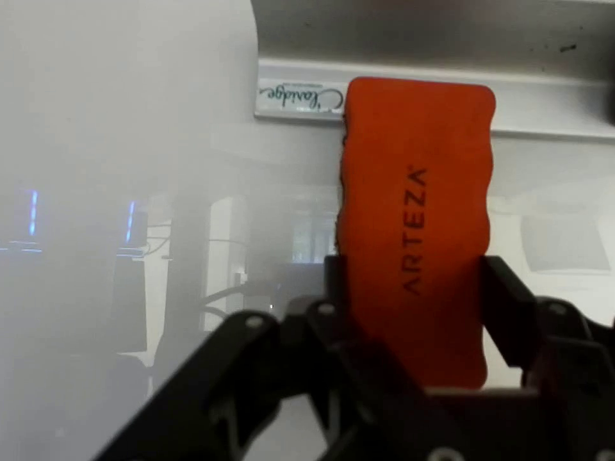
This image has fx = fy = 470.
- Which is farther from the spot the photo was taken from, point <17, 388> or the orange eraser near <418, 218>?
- Point <17, 388>.
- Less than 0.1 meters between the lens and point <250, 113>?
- No.
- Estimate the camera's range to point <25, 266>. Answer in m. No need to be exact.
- 0.21 meters.
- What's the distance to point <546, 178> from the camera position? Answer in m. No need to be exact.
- 0.21 meters.
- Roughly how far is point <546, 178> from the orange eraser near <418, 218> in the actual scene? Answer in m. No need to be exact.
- 0.09 meters.
